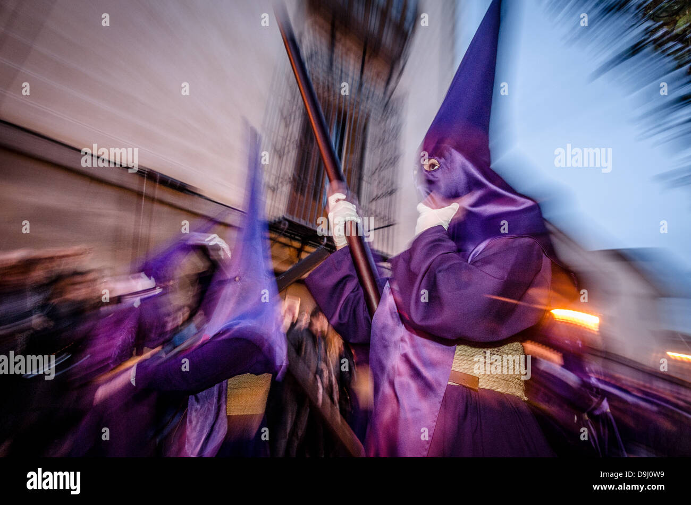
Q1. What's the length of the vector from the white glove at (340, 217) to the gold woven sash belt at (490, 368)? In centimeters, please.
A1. They're about 64.2 cm apart.

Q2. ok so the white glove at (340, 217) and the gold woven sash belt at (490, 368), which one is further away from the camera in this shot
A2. the white glove

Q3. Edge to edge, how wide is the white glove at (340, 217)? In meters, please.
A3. 0.101 m, roughly.

